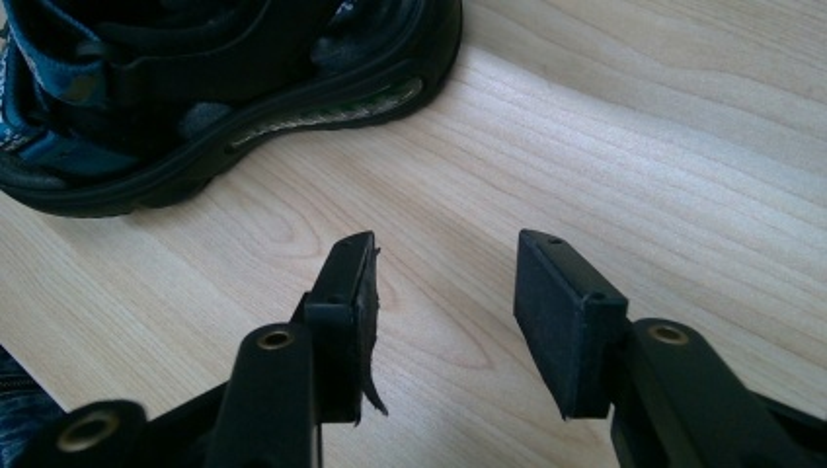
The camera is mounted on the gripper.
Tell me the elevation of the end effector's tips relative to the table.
The tips are 0.042 m up.

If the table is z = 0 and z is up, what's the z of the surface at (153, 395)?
It's 0.000 m up.

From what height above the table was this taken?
It's 0.153 m up.

